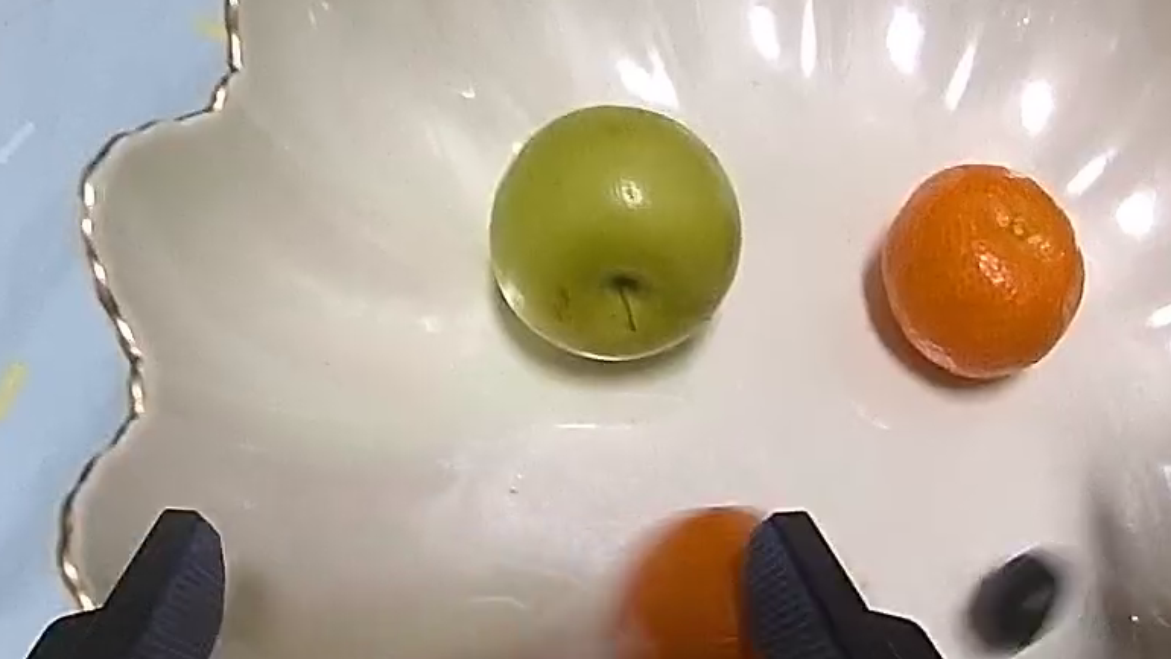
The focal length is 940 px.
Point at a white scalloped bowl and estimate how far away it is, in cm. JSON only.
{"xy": [861, 3], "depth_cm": 22.1}
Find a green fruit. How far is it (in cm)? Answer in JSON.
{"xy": [616, 216], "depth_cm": 16.3}
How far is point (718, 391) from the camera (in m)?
0.192
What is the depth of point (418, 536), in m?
0.172
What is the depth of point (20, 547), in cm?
17.7
